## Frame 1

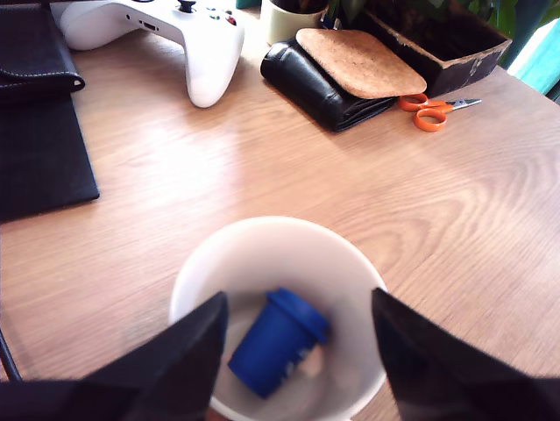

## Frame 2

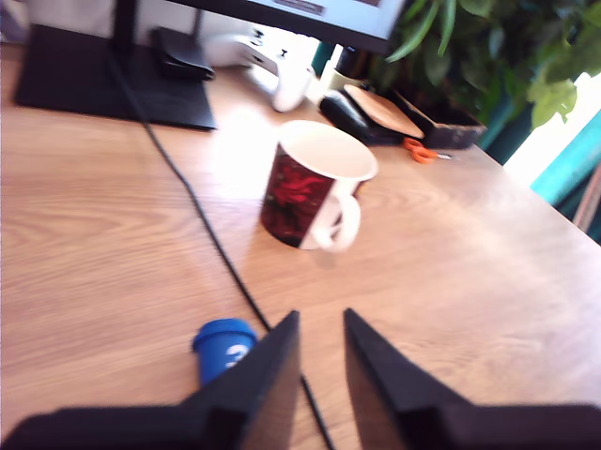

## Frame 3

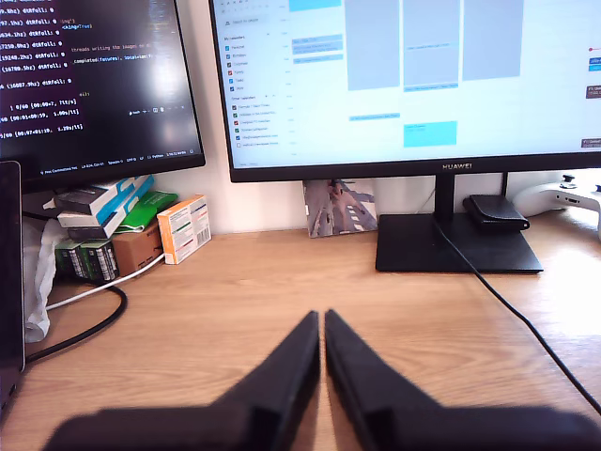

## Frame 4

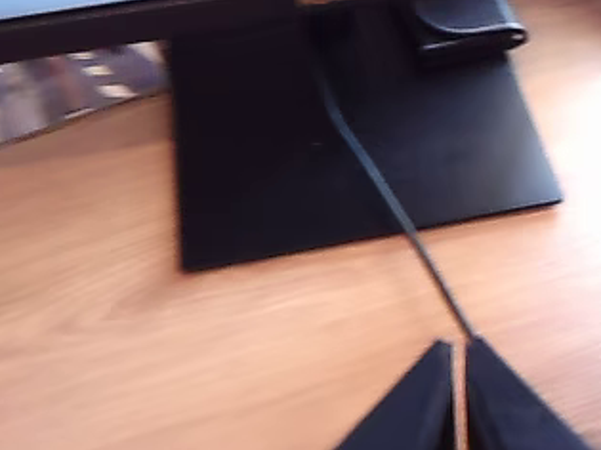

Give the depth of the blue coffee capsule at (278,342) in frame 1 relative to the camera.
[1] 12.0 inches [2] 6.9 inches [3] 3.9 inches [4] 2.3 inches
2
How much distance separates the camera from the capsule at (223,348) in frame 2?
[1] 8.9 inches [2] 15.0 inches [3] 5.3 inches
1
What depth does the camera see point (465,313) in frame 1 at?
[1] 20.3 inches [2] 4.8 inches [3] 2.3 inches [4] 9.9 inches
4
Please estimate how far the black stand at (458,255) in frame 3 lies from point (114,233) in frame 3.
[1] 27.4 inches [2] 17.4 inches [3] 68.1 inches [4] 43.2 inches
2
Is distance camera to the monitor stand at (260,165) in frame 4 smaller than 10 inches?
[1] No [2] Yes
1
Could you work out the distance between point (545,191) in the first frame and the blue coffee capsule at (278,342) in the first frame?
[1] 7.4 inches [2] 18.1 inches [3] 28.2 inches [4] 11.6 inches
4
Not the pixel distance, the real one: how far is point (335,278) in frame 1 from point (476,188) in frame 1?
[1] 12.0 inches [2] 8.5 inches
2
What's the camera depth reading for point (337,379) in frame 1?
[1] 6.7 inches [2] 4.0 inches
1
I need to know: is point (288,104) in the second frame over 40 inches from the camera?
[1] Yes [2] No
2
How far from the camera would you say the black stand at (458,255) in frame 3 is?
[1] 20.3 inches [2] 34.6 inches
1
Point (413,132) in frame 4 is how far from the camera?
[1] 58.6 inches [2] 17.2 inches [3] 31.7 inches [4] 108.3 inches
2
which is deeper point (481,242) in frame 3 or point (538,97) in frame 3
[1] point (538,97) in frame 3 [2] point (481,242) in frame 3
2
